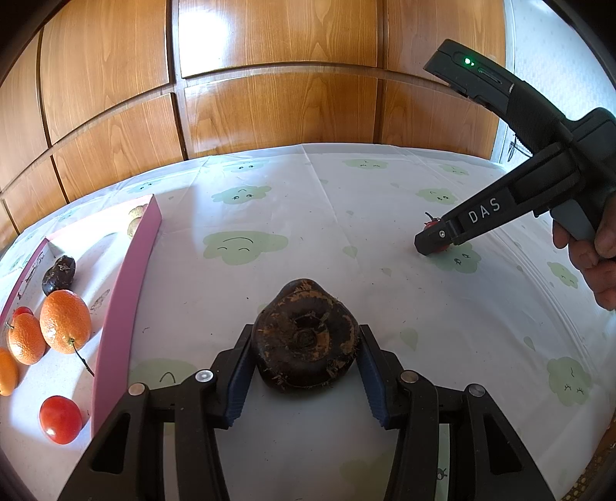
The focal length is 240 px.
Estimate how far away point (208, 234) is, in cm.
19.3
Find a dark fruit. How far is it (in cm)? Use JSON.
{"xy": [304, 340], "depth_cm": 9.5}
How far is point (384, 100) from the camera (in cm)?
36.3
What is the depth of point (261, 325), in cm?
9.7
